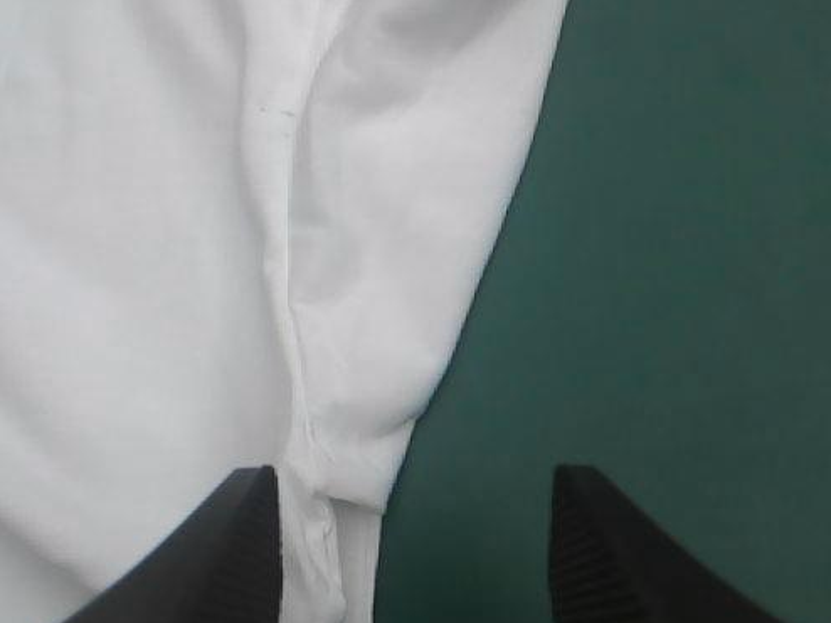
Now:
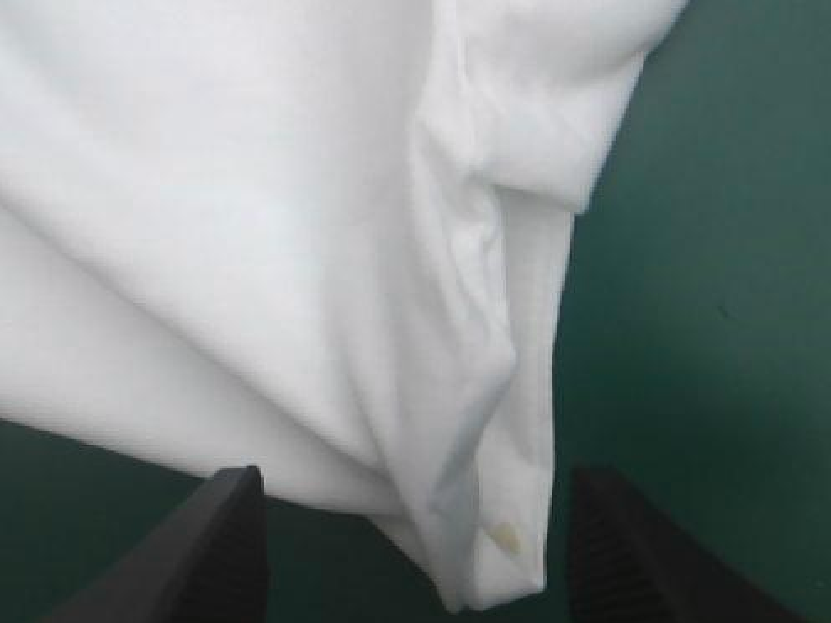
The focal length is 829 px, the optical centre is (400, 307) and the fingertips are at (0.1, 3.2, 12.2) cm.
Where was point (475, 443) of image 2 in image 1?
out of view
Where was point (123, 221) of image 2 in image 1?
[87, 535]
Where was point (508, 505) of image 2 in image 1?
out of view
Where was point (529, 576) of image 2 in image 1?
out of view
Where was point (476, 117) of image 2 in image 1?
[318, 460]
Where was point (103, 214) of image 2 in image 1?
[73, 531]
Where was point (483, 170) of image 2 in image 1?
[323, 490]
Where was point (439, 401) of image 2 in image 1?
out of view
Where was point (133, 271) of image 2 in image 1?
[94, 566]
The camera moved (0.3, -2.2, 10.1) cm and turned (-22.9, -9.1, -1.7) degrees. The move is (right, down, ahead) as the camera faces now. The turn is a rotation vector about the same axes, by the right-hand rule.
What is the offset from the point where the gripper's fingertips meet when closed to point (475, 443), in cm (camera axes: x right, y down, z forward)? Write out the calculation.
Match in image 1: out of view, so can't triangulate
Depth ~ 13.5 cm
Right of the camera = (x - centre x) * depth / focal length = (475 - 400) * 13.5 / 829 = 1.2 cm
Down from the camera = (y - centre y) * depth / focal length = (443 - 307) * 13.5 / 829 = 2.2 cm
From the fingertips = (right, down, depth) - fingertips = (1.2, 2.2, 13.5) - (0.1, 3.2, 12.2) = (1.1, -1.0, 1.3) cm
Would the fingertips close on that exact spot? no
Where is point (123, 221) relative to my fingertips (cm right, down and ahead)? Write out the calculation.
Match in image 1: (87, 535)
Lens distortion: small
Without the rotation = (87, 535) rotated by (22.9, 9.1, 1.7) degrees = (236, 188)
Shift in x = 236 - 123 = 113 px
Pixels from centre = 236 - 400 = -164 px
Depth = (focal length * move right - pixels from centre * move ahead) / shift = (829 * 0.3 - (-164) * 10.1) / 113 = (248.7 - (-1656.4)) / 113 = 1905.1 / 113 = 16.9 cm
Right of the camera = (x - centre x) * depth / focal length = (123 - 400) * 16.9 / 829 = -5.6 cm
Down from the camera = (y - centre y) * depth / focal length = (221 - 307) * 16.9 / 829 = -1.8 cm
From the fingertips = (right, down, depth) - fingertips = (-5.6, -1.8, 16.9) - (0.1, 3.2, 12.2) = (-5.7, -5.0, 4.7) cm
Would the fingertips close on that exact spot? no
